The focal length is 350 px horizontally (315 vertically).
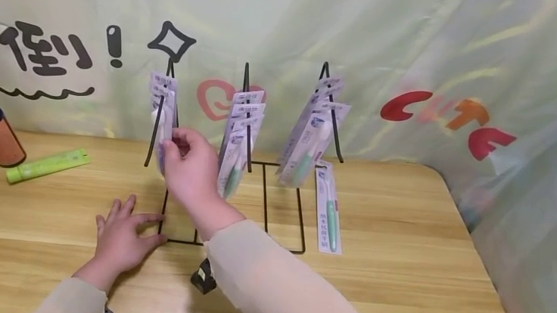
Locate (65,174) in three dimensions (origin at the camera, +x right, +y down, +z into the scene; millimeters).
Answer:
(-404, 39, 617)

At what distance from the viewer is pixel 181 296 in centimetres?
53.4

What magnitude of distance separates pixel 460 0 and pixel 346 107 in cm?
21.6

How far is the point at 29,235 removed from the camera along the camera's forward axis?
522 millimetres

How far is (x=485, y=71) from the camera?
62.9 centimetres

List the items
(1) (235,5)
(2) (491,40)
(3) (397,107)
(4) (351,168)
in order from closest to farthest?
(1) (235,5) → (2) (491,40) → (3) (397,107) → (4) (351,168)

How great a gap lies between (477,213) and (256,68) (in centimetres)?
51.5

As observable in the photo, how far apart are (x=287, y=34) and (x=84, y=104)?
385 mm

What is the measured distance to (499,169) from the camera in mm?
712

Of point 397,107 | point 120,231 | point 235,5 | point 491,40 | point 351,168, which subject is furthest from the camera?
point 351,168

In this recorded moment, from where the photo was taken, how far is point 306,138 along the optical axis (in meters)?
0.519

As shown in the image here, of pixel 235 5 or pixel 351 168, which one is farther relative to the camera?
pixel 351 168

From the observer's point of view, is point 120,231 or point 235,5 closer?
point 235,5

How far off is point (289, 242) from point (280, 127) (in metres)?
0.234

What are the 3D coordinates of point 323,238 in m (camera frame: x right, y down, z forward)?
(0.077, 0.163, 0.661)

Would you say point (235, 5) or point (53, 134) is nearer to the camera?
point (235, 5)

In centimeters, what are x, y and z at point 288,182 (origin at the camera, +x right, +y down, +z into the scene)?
(1.5, 4.8, 60.6)

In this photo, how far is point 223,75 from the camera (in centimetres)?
57.6

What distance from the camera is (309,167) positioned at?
56.3cm

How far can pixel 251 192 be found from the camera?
0.697 meters

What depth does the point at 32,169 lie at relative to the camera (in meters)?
0.590

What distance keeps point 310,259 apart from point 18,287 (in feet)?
1.562

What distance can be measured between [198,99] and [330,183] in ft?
1.062
